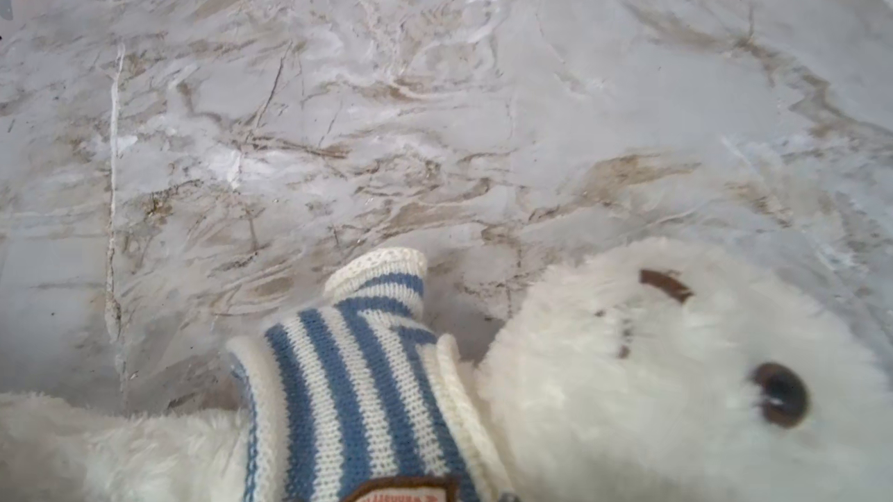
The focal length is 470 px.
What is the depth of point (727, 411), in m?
0.118
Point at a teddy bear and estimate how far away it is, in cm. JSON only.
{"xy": [690, 423], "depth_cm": 11.8}
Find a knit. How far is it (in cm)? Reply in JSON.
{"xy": [362, 411], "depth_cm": 14.3}
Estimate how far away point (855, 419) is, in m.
0.121
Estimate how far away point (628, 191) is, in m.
0.263
